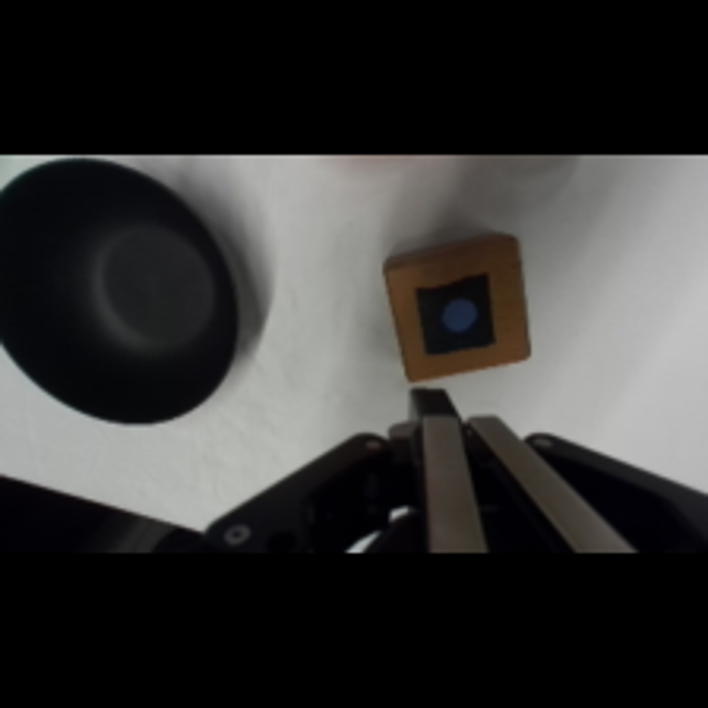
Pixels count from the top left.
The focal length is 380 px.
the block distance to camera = 24.3 centimeters
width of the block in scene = 8.0 centimeters
